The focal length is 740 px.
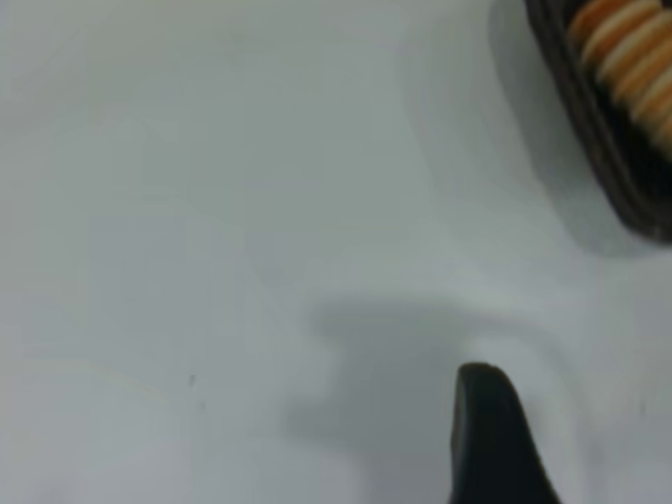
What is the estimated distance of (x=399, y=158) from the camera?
0.518 metres

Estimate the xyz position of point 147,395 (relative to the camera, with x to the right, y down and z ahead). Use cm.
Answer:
(-13.2, 10.1, 52.6)

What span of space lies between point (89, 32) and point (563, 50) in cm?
33.9

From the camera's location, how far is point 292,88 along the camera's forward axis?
0.531m

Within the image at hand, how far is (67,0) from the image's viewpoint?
55.7 centimetres

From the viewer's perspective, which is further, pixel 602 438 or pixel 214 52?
pixel 214 52

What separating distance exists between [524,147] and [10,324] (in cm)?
38.5

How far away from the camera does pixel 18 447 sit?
1.753ft

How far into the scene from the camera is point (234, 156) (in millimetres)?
533

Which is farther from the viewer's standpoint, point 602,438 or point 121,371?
point 121,371

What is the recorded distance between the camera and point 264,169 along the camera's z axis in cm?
52.9

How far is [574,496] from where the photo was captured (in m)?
0.487

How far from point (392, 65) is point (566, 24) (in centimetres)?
11.7

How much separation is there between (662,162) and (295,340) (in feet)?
0.883

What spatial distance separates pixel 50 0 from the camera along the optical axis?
0.558 meters

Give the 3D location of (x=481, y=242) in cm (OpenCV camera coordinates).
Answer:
(9.9, -0.6, 50.7)

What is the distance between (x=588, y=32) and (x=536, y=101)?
59 millimetres

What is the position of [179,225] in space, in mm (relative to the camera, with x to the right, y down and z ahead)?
(-112, -19, 533)

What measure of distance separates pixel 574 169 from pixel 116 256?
32.5 centimetres

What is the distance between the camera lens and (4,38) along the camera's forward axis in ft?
1.839

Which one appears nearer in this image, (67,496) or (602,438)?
(602,438)
